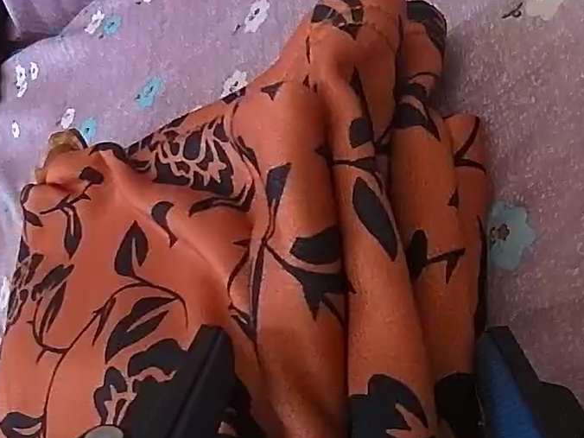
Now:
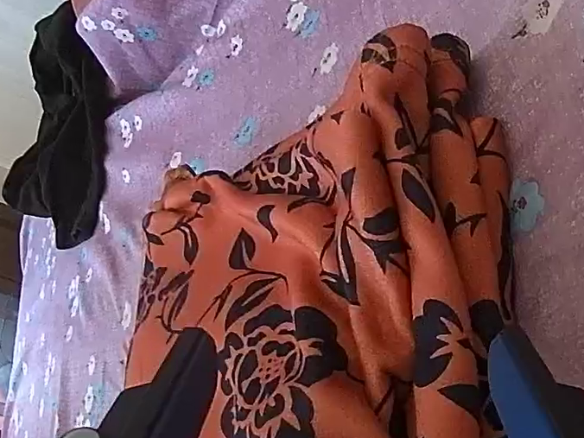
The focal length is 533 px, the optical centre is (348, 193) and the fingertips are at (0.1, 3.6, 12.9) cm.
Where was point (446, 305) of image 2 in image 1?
[405, 387]
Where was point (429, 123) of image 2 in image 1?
[393, 115]
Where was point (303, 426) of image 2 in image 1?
out of view
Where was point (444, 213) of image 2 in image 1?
[408, 246]
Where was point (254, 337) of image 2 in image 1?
[141, 380]
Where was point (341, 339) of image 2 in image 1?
[255, 410]
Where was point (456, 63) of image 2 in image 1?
[432, 39]
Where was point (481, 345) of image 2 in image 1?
[450, 433]
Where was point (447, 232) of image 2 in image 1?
[410, 275]
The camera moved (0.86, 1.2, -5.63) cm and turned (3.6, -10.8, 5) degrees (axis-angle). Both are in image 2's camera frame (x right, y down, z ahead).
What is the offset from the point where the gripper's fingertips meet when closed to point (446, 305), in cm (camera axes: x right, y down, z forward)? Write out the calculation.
In image 1: (405, 387)
Lens distortion: small
With the camera's turn undone = (405, 387) rotated by (-3.6, 10.8, -5) degrees = (533, 425)
Parallax in y = 425 - 305 = 120 px
Pixels from centre = 425 - 193 = 232 px
Depth = (focal length * move down - pixels from centre * move ahead) / parallax = (533 * 1.2 - 232 * (-5.63)) / 120 = (639.6 - (-1306.16)) / 120 = 1945.76 / 120 = 16.2 cm
Right of the camera: about 3.1 cm
Down from the camera: about 3.5 cm
From the fingertips = (right, down, depth) - fingertips = (3.1, 3.5, 16.2) - (0.1, 3.6, 12.9) = (3.0, -0.1, 3.3) cm
Would closing now pinch that exact spot? no
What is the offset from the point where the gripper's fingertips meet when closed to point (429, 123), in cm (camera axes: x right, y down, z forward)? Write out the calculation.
In image 1: (393, 115)
Lens distortion: small
With the camera's turn undone = (393, 115) rotated by (-3.6, 10.8, -5) degrees = (490, 139)
Parallax in x = 490 - 429 = 61 px
Pixels from centre = 490 - 348 = 142 px
Depth = (focal length * move right - pixels from centre * move ahead) / parallax = (533 * 0.86 - 142 * (-5.63)) / 61 = (458.38 - (-799.46)) / 61 = 1257.84 / 61 = 20.6 cm
Right of the camera = (x - centre x) * depth / focal length = (429 - 348) * 20.6 / 533 = 3.1 cm
Down from the camera = (y - centre y) * depth / focal length = (123 - 193) * 20.6 / 533 = -2.7 cm
From the fingertips = (right, down, depth) - fingertips = (3.1, -2.7, 20.6) - (0.1, 3.6, 12.9) = (3.0, -6.3, 7.7) cm
Would closing now pinch that exact spot? no
